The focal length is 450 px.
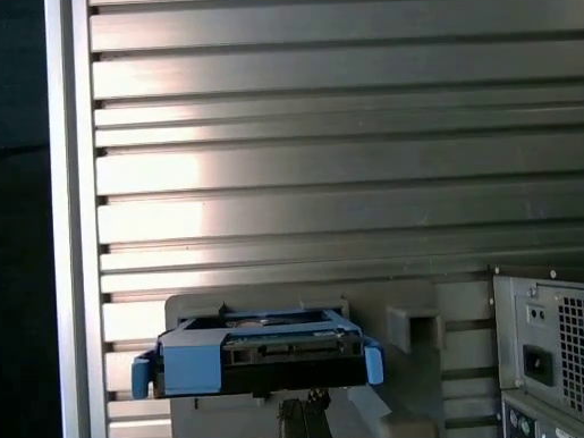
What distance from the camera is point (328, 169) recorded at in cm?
37.2

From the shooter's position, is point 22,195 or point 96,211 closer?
point 96,211

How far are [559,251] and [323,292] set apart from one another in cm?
20.1

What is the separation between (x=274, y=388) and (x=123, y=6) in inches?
13.11

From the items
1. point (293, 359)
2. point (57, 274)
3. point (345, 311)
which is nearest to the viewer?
point (293, 359)

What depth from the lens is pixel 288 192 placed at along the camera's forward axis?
0.369 m

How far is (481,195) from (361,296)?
0.131 meters

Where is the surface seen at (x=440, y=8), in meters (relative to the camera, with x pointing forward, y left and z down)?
(0.388, -0.124, -0.176)

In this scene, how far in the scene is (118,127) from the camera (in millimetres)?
365

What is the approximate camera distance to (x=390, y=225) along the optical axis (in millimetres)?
371

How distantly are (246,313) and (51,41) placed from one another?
10.80 inches

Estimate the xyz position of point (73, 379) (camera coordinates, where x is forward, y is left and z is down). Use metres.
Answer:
(0.345, 0.175, 0.129)

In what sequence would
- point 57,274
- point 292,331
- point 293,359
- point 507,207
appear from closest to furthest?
point 293,359 → point 292,331 → point 57,274 → point 507,207

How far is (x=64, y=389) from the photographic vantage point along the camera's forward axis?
13.57 inches

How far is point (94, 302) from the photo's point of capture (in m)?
0.352

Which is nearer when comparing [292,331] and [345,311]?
[292,331]

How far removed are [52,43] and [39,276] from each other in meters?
0.905

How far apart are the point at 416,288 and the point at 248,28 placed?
25.3 centimetres

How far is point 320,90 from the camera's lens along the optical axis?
377mm

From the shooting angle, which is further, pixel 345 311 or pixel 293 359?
pixel 345 311

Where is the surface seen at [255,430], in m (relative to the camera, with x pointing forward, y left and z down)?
(0.342, 0.028, 0.166)

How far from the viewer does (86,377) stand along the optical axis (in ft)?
1.148

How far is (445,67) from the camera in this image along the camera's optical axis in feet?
1.261
